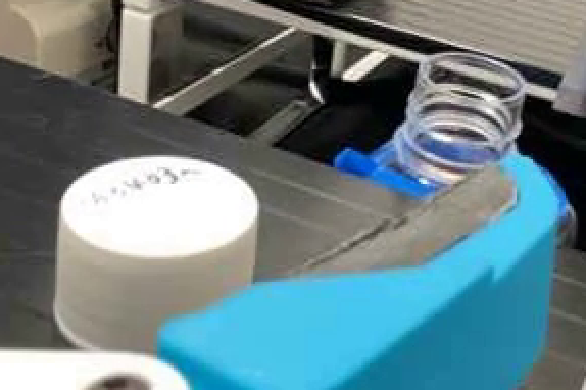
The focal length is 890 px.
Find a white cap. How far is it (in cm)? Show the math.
Location: (154, 231)
Edge pixels: (57, 247), (253, 261)
Apparent size = sqrt((253 - 57)**2 + (261 - 247)**2) = 196 px
Real size ~ 3.7 cm
Distance = focal length * real size / apparent size = 890 * 3.7 / 196 = 16.8 cm
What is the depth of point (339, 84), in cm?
69.4
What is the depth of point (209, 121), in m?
0.579
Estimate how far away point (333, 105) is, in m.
0.670
